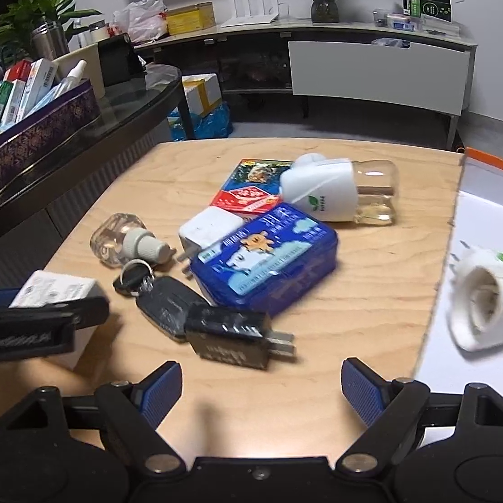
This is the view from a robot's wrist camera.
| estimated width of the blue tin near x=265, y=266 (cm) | 6 |
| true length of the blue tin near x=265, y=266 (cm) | 9 |
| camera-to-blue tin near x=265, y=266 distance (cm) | 20 |
